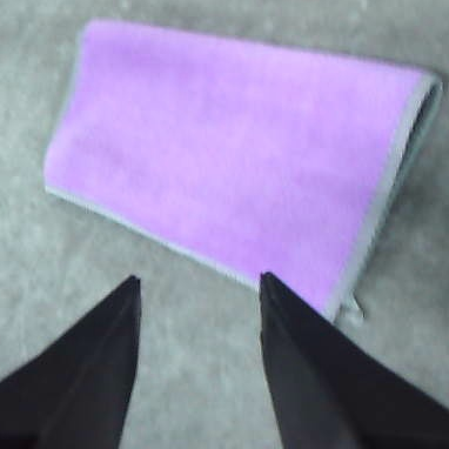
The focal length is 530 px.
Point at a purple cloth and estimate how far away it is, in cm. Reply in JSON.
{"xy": [252, 155], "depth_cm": 27.9}
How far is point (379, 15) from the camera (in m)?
0.269
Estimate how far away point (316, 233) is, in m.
0.244
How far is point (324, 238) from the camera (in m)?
0.241
